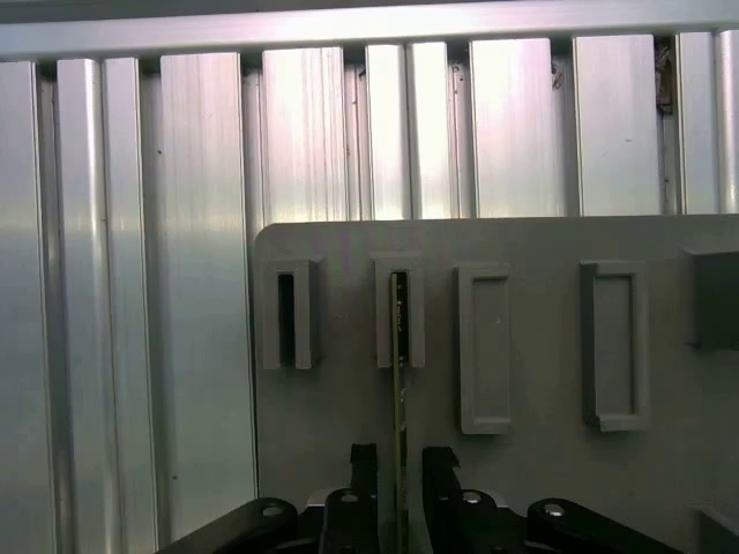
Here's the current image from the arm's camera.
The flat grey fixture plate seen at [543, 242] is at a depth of 166mm.
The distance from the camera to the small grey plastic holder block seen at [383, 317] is 153mm.
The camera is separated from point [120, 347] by 176mm.
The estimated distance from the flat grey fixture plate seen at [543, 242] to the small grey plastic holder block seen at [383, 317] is 65mm.
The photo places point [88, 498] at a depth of 176mm.
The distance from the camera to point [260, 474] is 170mm.
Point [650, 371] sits 166mm from the camera.
